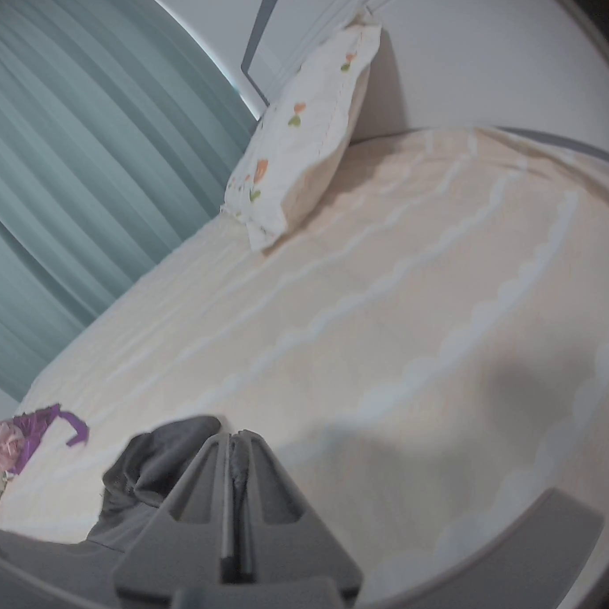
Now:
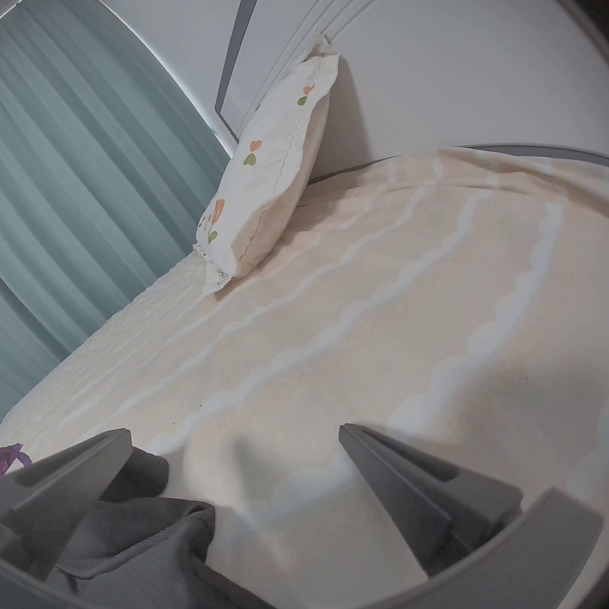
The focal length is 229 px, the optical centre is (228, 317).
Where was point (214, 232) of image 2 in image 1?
[257, 191]
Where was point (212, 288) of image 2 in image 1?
[259, 245]
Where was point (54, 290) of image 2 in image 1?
[79, 256]
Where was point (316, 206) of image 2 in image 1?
[355, 170]
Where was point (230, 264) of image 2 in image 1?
[277, 221]
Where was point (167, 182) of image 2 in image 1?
[190, 144]
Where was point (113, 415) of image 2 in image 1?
[173, 363]
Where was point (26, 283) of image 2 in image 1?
[50, 250]
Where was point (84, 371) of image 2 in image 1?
[123, 330]
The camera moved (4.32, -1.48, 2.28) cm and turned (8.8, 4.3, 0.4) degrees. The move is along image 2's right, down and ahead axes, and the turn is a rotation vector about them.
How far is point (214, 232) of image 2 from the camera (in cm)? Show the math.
Match in image 1: (257, 191)
Lens distortion: too large to triangulate
Depth by eye ≈ 36.8 cm
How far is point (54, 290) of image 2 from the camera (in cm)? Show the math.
Match in image 1: (79, 256)
Lens distortion: too large to triangulate
Depth by eye ≈ 118.6 cm
